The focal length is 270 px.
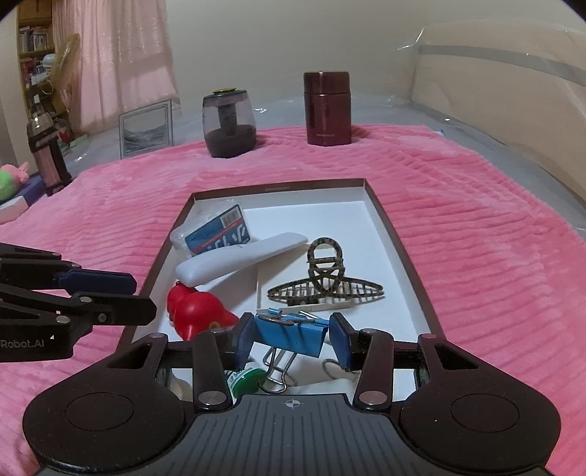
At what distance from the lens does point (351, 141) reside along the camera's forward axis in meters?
0.622

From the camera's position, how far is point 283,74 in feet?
3.766

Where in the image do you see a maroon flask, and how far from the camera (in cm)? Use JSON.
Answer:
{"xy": [326, 107], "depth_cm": 56.5}

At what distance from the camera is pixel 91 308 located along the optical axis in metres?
0.112

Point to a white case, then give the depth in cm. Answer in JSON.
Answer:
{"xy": [238, 257], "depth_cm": 25.6}

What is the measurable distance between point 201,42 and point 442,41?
1149 mm

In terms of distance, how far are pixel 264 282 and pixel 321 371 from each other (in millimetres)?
113

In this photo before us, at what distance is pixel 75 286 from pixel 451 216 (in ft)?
1.419

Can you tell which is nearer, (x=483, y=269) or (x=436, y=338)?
(x=436, y=338)

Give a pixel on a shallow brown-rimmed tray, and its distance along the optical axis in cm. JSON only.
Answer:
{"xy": [372, 247], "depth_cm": 30.9}

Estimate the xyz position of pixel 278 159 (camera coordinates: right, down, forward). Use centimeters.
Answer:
(-2.5, -18.8, 52.8)

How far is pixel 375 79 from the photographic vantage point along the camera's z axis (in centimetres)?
116.5

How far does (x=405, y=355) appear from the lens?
0.084 metres

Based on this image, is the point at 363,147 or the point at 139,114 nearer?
the point at 363,147

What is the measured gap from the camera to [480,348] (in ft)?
0.633

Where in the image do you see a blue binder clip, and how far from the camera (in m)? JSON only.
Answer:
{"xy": [293, 334], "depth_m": 0.126}

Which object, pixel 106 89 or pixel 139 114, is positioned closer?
pixel 139 114

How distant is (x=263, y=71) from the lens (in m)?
1.129

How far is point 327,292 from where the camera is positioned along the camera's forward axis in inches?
9.31

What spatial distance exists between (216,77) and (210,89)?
6.7 centimetres

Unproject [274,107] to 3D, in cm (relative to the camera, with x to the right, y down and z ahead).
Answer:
(-7.8, -68.8, 116.3)

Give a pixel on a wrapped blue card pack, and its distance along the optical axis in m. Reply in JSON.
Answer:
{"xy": [215, 234], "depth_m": 0.281}

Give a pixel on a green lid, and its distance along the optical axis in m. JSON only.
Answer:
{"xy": [248, 380], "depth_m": 0.174}
